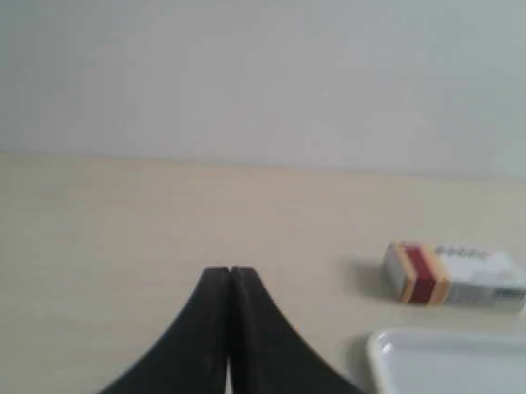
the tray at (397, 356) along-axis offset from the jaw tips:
8.2in
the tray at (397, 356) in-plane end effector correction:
5.5in right and 8.0in down
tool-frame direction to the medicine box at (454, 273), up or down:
down
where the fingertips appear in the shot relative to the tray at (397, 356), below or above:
above
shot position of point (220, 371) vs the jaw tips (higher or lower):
lower
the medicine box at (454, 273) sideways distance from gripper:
8.5in right
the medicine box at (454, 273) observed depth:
17.4in
